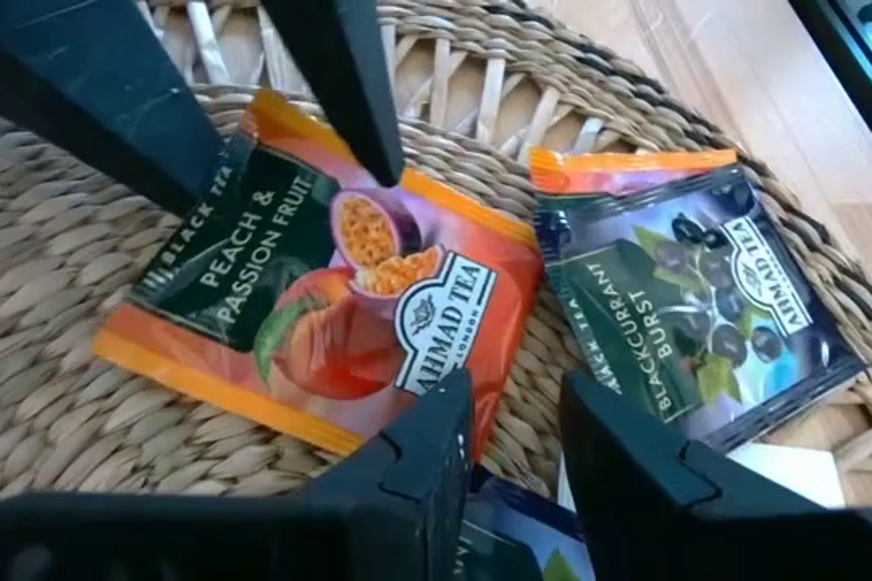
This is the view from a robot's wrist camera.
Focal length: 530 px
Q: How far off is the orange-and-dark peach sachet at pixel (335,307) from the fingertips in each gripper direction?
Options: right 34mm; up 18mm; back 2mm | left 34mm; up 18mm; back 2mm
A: left 34mm; up 18mm; back 2mm
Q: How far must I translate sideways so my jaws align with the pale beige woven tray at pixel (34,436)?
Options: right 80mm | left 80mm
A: left 80mm
